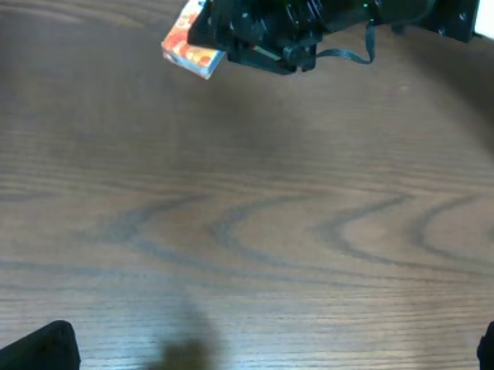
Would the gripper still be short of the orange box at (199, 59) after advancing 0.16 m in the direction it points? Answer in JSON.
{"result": true}
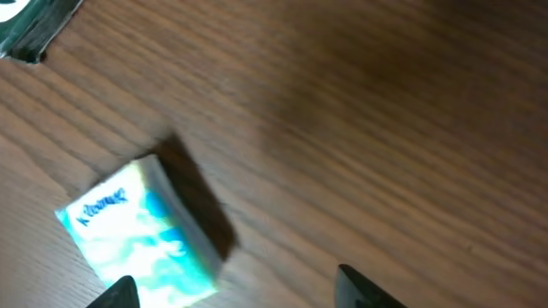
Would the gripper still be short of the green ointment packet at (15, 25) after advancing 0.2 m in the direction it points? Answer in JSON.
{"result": false}
